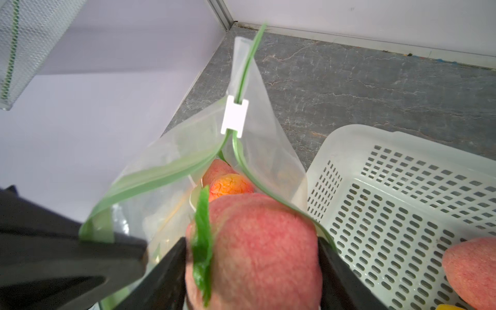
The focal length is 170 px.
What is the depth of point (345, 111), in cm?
32.6
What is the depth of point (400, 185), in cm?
23.4
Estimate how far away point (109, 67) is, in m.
0.44
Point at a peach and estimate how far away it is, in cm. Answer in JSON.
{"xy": [257, 249], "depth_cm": 6.6}
